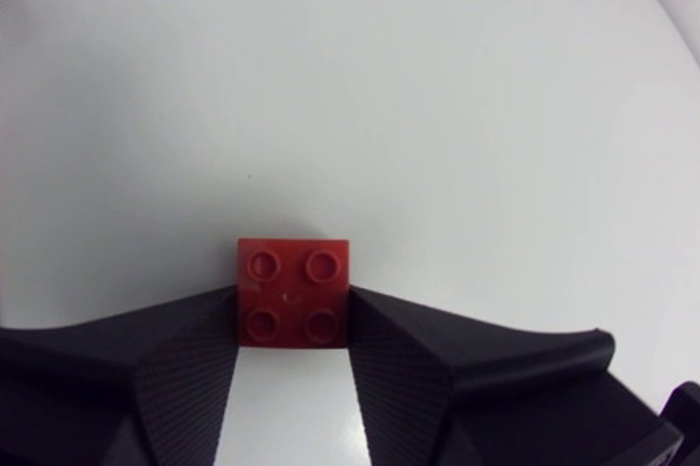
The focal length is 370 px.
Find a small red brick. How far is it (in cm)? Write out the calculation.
Position in the image: (292, 274)
Edge pixels: (292, 239), (292, 348)
Size in pixels = 348 − 239 = 109 px
Actual size ≈ 3.2 cm
Depth = focal length × actual size ÷ size in pixels = 370 × 3.2 ÷ 109 = 10.9 cm
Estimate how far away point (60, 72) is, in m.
0.12
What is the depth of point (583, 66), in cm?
16.2
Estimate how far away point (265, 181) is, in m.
0.13
